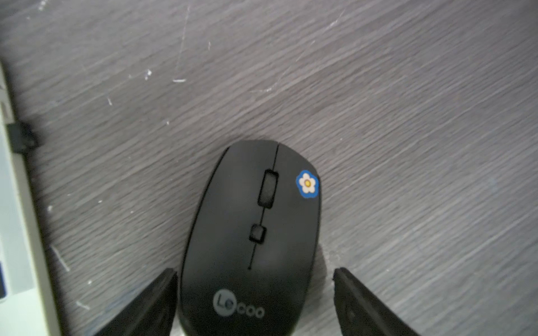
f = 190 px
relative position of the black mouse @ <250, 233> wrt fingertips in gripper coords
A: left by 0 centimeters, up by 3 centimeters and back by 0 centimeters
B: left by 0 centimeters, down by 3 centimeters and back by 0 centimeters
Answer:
A
